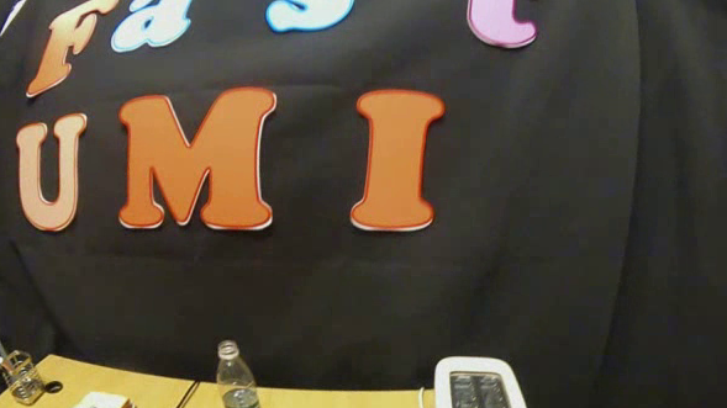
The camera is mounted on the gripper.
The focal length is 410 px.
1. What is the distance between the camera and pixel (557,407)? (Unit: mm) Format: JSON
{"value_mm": 715}
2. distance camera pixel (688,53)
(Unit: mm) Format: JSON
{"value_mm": 572}
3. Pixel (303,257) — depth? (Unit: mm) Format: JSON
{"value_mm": 726}
